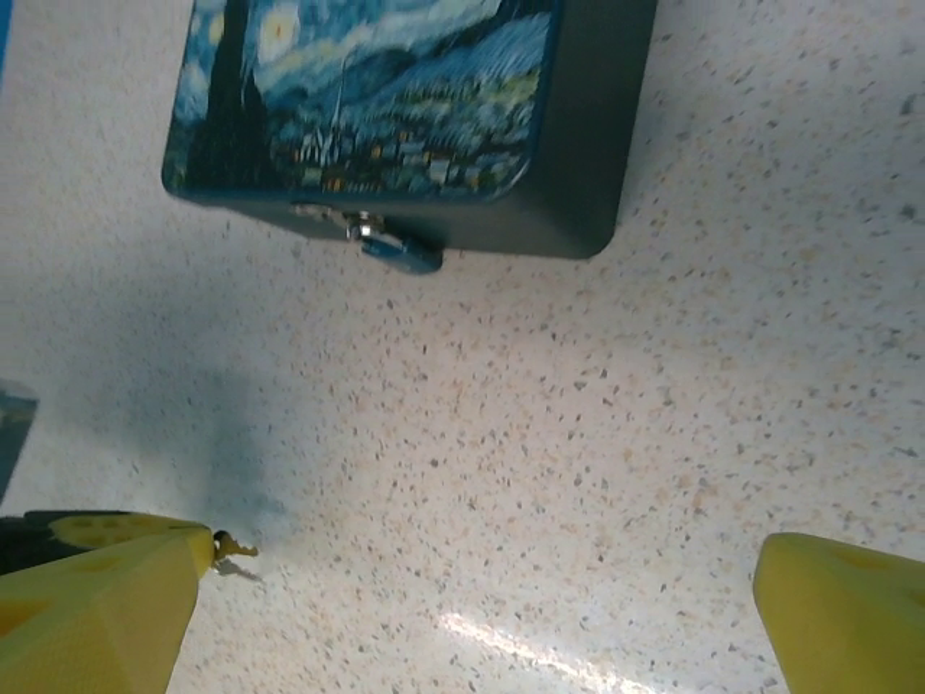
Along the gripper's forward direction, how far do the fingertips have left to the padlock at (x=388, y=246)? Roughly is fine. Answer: Looks like 15 cm.
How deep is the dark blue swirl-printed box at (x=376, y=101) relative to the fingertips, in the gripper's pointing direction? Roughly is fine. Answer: Close to 12 cm.
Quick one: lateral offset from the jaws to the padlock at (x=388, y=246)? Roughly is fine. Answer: It comes to 3 cm to the left.
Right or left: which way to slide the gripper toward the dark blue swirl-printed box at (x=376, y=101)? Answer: Easy: left.
